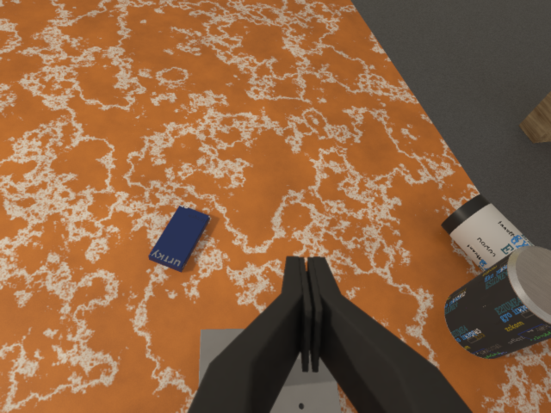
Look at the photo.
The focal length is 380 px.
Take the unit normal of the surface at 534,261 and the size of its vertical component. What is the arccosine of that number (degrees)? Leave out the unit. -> 0
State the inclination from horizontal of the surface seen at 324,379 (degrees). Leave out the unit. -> 0
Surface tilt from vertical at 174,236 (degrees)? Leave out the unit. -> 90
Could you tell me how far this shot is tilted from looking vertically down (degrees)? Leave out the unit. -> 36
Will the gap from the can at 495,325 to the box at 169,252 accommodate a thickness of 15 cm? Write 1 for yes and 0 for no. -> 1
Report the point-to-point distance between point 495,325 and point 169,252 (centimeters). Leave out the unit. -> 31
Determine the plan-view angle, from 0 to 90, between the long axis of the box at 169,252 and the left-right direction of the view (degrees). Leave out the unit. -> 71
